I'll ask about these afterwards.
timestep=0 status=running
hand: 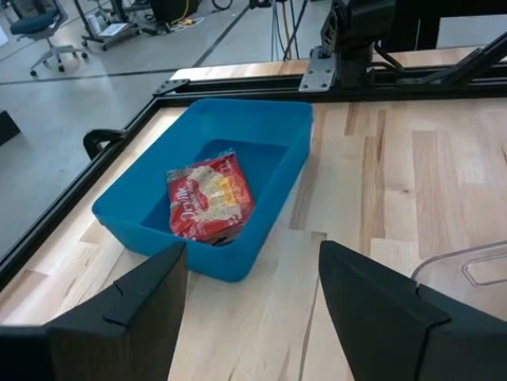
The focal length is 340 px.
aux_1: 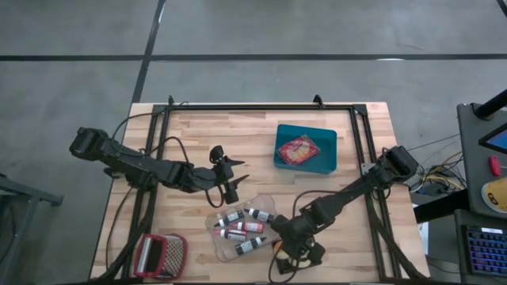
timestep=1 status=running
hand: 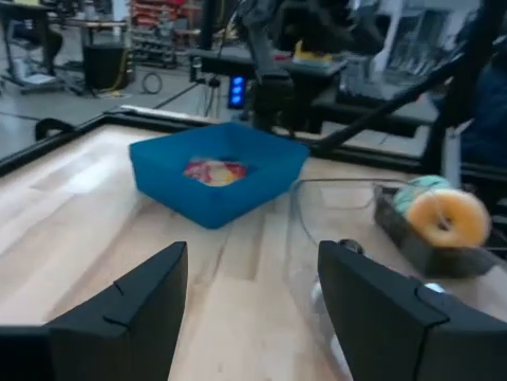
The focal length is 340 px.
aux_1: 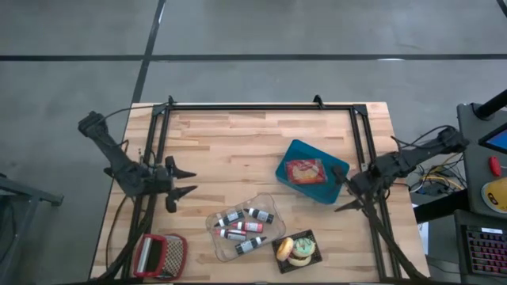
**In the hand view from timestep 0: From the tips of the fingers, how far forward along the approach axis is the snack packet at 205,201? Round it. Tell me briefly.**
29 centimeters.

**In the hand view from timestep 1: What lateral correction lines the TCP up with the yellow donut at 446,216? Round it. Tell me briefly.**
Just about 24 centimeters right.

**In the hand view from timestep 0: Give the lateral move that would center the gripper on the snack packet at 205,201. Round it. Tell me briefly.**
For the snack packet at 205,201: 3 centimeters left.

